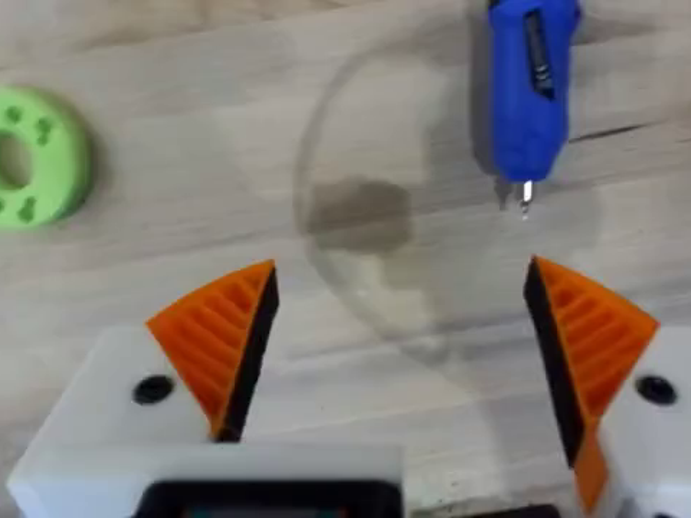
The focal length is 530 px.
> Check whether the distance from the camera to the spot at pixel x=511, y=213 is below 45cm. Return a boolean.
true
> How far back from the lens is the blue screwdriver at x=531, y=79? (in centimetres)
Estimated at 29.0cm.
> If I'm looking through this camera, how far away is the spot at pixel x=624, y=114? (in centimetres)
It's roughly 33.1cm from the lens.
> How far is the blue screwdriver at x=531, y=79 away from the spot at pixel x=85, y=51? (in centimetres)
~27.9cm
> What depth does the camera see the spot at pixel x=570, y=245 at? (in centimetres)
35.3cm from the camera.
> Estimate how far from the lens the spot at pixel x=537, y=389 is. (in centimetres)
Depth: 38.1cm.
